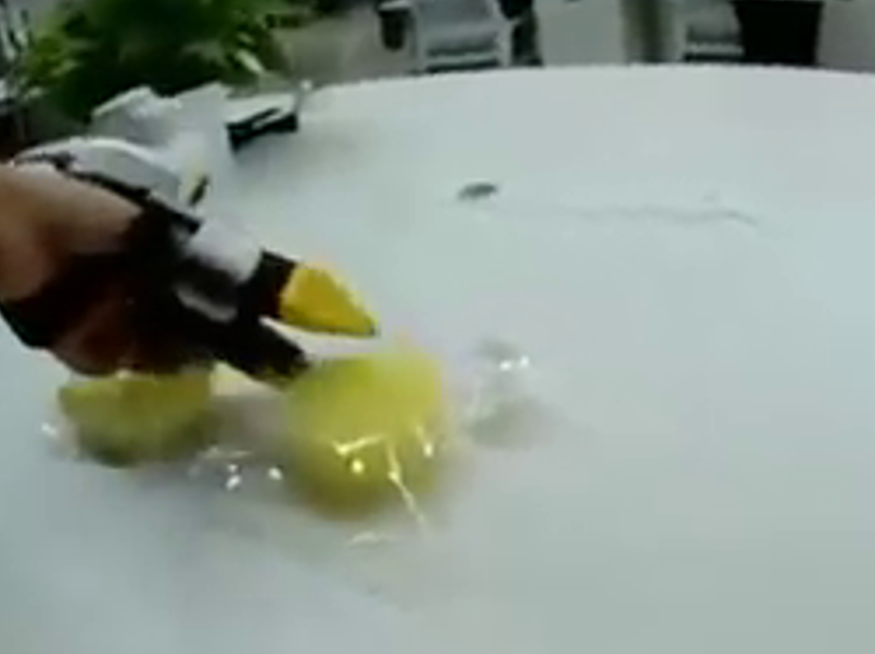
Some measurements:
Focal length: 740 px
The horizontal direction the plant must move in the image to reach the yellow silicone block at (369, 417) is right.
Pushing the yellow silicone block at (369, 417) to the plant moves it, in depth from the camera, farther
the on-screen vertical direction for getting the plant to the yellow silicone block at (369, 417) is down
